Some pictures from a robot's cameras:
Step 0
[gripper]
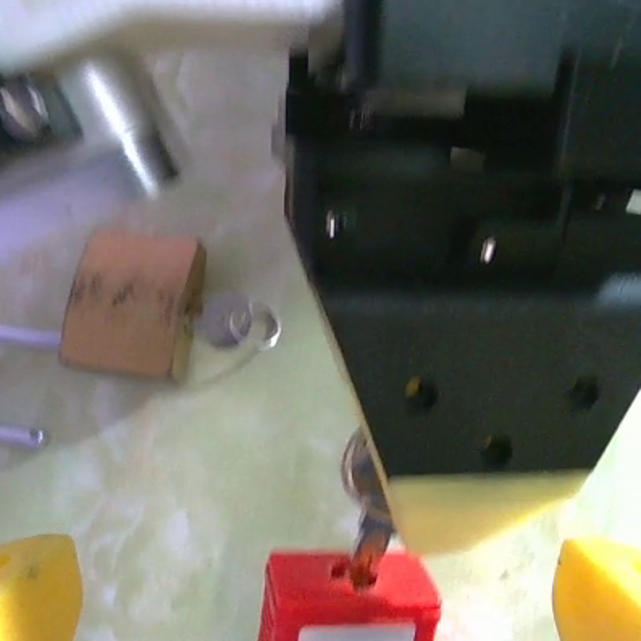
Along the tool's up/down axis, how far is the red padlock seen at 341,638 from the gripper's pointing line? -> You need 5.4 cm down.
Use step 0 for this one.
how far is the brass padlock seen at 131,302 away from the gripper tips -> Estimated at 13.0 cm.
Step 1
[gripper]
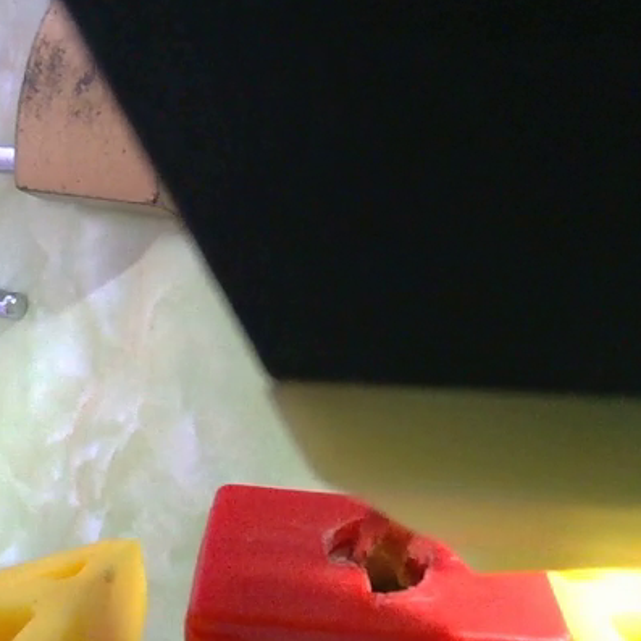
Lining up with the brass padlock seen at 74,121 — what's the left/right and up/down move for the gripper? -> 4.9 cm left and 4.7 cm up, then it's aligned.
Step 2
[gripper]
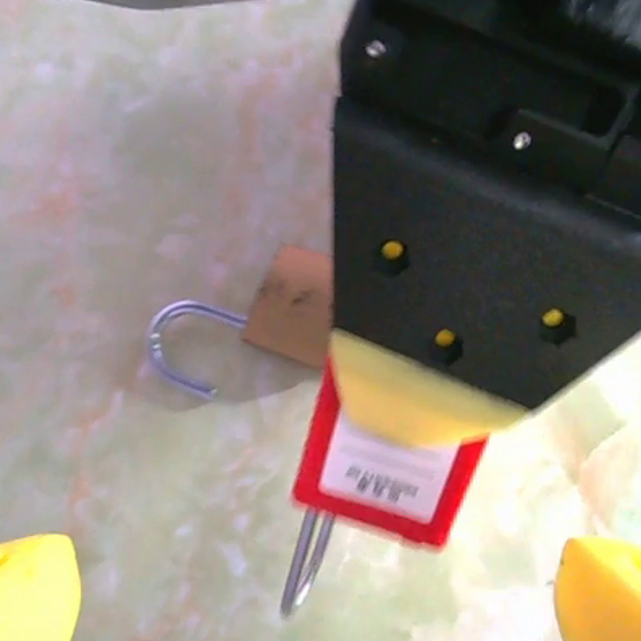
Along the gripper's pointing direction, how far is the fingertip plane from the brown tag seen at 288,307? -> Roughly 16.8 cm ahead of the tips.
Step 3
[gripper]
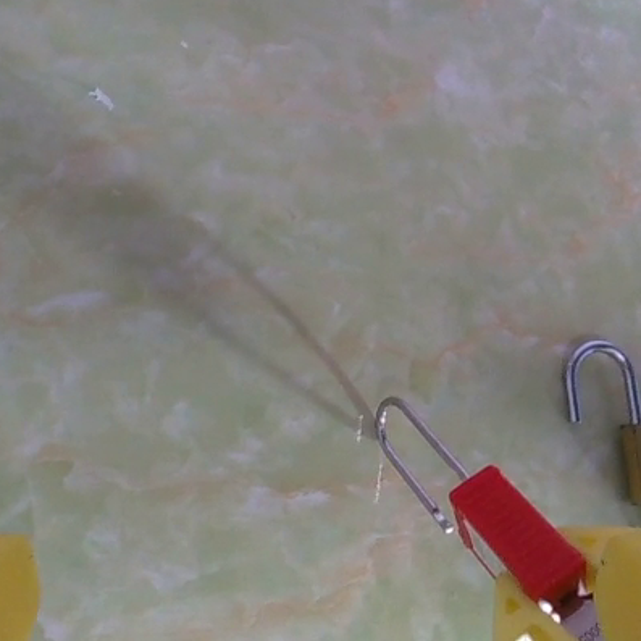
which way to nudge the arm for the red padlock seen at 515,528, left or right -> Right.
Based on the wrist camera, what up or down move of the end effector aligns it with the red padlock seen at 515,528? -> Looks like 8.5 cm down.
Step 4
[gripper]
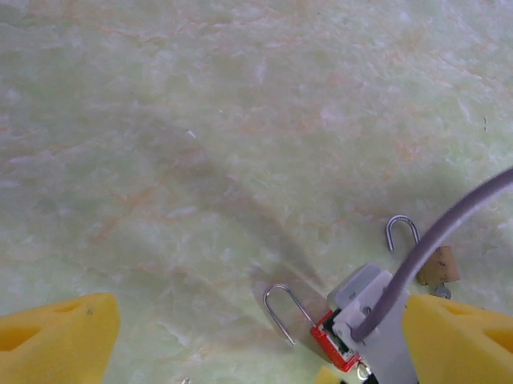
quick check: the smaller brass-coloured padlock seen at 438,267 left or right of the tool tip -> Right!
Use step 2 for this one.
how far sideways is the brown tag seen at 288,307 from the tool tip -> Something like 1.3 cm left.
